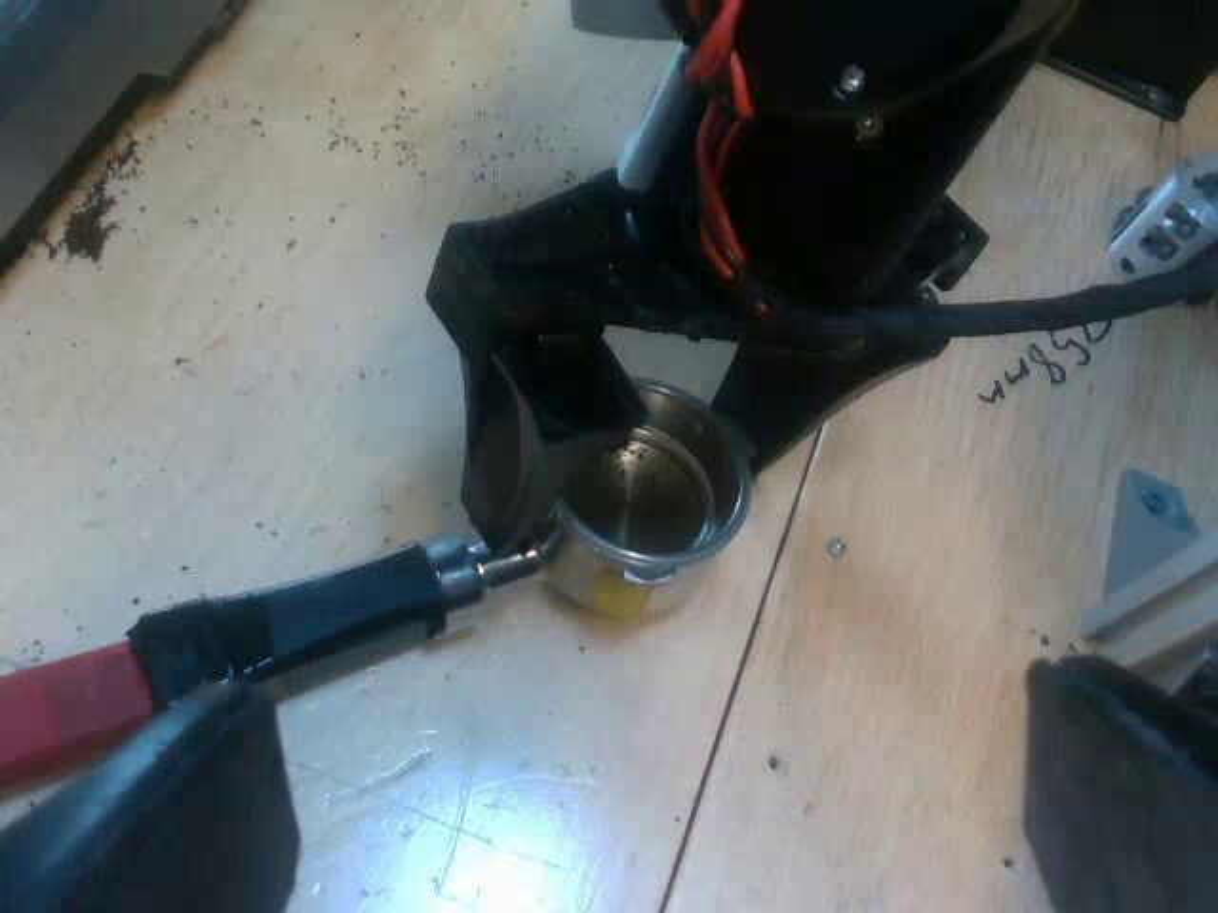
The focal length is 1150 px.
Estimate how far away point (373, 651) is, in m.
0.30
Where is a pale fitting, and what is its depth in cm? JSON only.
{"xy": [1171, 219], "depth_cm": 40.2}
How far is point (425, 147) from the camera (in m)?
0.39
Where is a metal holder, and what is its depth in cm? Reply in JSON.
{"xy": [648, 499], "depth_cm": 32.4}
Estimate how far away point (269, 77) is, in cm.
38.7
